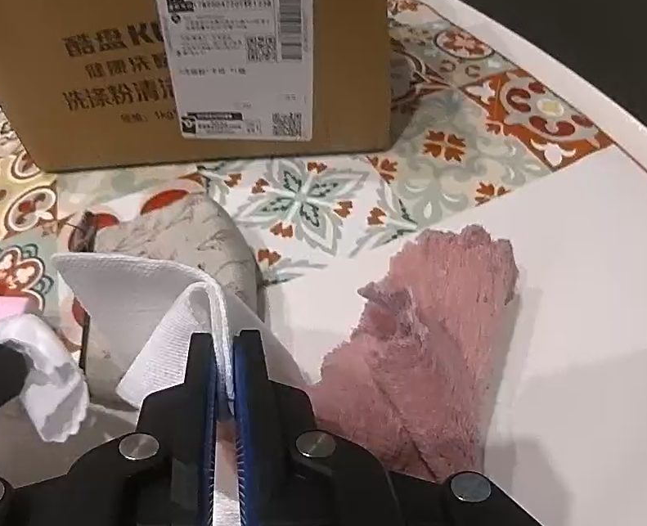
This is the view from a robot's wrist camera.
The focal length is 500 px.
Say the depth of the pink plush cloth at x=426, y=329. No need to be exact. approx. 15 cm
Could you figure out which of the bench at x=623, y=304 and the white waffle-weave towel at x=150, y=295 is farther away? the bench
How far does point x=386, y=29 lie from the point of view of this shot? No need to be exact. approx. 22 cm
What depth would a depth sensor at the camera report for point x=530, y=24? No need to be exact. approx. 42 cm
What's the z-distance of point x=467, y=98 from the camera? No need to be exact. approx. 31 cm
